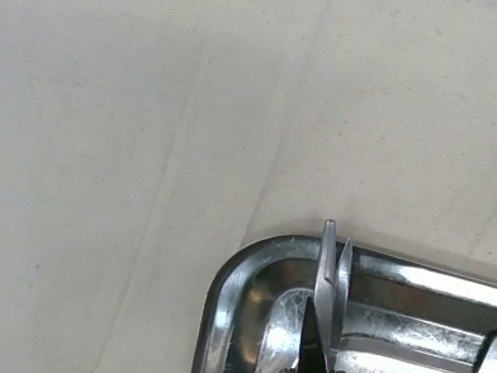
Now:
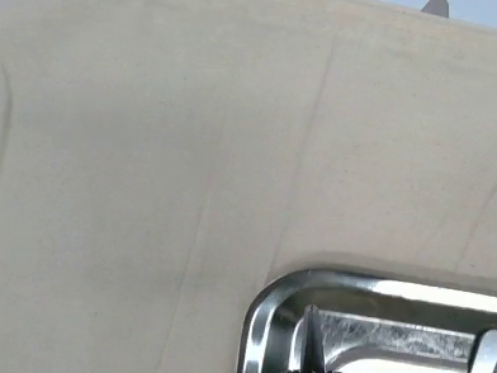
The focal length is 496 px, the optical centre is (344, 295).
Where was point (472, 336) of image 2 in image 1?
[481, 337]
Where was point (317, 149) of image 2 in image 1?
[314, 90]
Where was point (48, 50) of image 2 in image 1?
out of view
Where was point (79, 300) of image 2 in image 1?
[21, 247]
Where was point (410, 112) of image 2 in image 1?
[432, 53]
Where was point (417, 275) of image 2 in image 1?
[422, 257]
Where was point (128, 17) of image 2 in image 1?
out of view
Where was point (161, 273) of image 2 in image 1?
[118, 225]
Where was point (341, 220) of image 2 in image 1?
[336, 181]
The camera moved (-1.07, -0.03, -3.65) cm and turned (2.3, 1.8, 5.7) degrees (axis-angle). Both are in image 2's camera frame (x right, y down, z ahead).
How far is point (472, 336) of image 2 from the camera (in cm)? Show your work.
In image 1: (481, 337)
Lens distortion: small
Without the rotation = (481, 337) rotated by (-2.3, -1.8, -5.7) degrees = (469, 344)
Shift in y = 344 - 336 = 8 px, too small to triangulate
Depth by eye: about 22.3 cm
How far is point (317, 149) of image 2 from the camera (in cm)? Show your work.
In image 1: (314, 90)
Lens distortion: small
Without the rotation = (314, 90) rotated by (-2.3, -1.8, -5.7) degrees = (280, 117)
Shift in x = 280 - 317 = -37 px
Pixels from centre = 280 - 344 = -64 px
Depth = (focal length * move right - pixels from centre * move ahead) / shift = (496 * (-1.07) - (-64) * (-3.65)) / (-37) = (-530.72 - 233.6) / (-37) = -764.32 / (-37) = 20.7 cm
